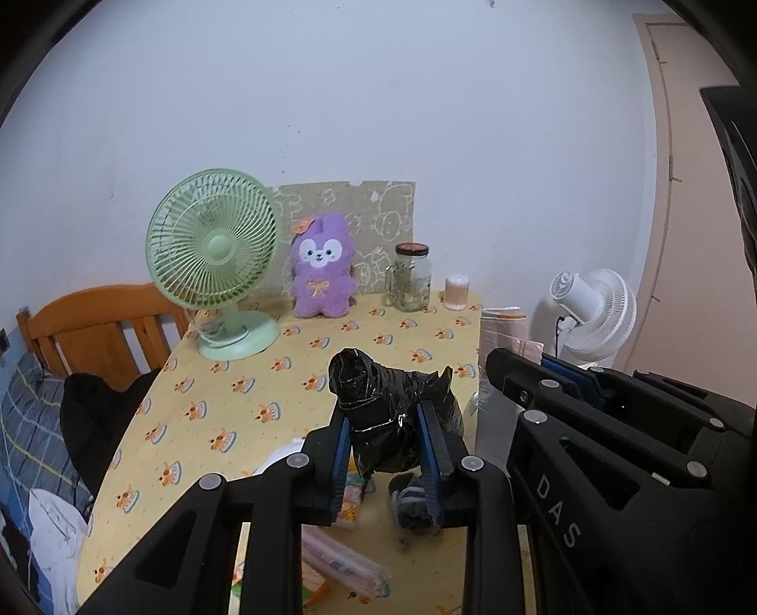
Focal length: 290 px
If you stood in front of the camera facing into its lens, which hand would be on the side of the green desk fan: left or right?
Right
In a depth map where nearer surfaces are rendered brighter, which of the purple plush bunny or the green desk fan would appear darker?
The purple plush bunny
Suppose a sound pulse were emitted from the camera. Which would it hit later, the green desk fan or the purple plush bunny?
The purple plush bunny
